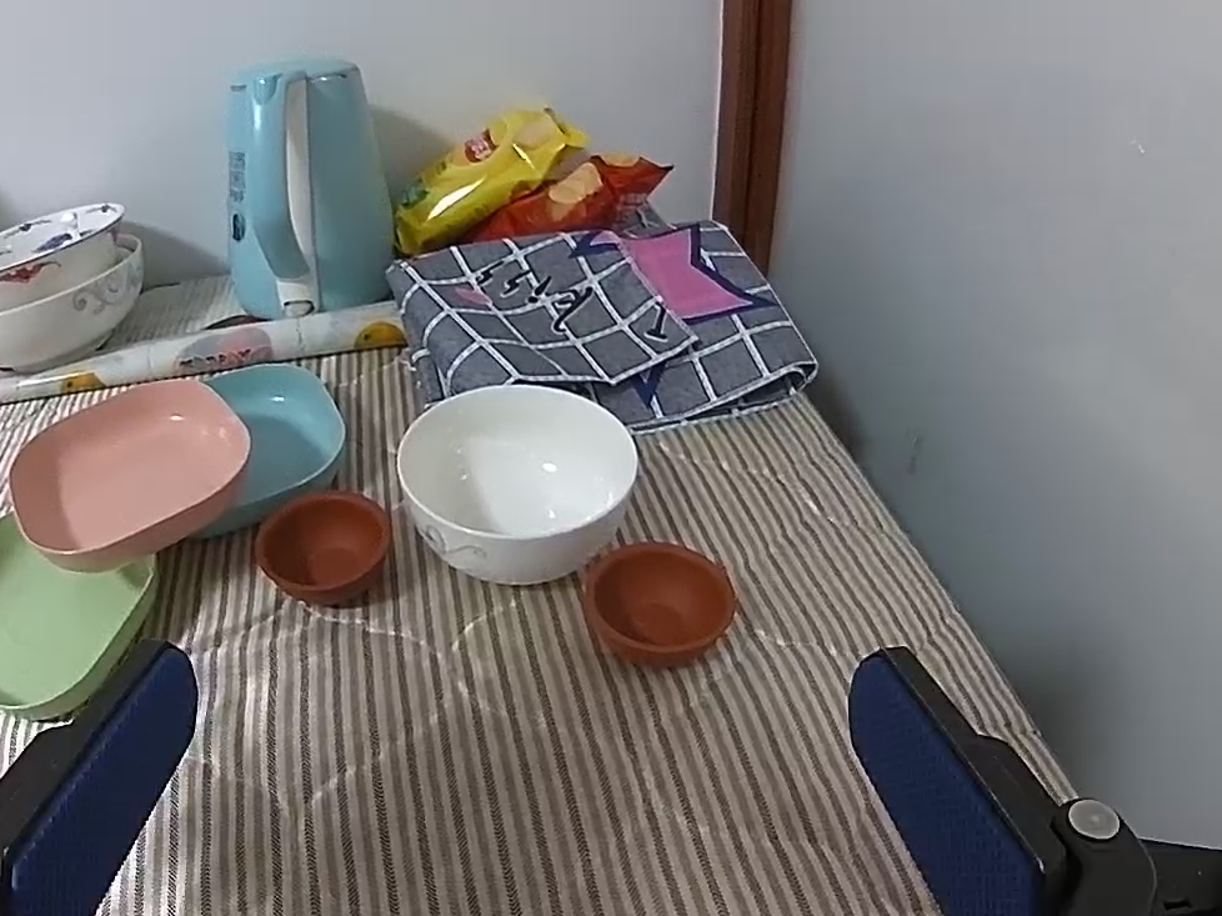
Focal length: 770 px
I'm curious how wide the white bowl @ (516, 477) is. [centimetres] 11.8 centimetres
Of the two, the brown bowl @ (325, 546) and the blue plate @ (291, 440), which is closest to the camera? The brown bowl
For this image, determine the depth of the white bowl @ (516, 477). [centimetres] 43.3 centimetres
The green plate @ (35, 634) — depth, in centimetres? 35.7 centimetres
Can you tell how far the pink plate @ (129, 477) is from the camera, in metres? 0.417 metres
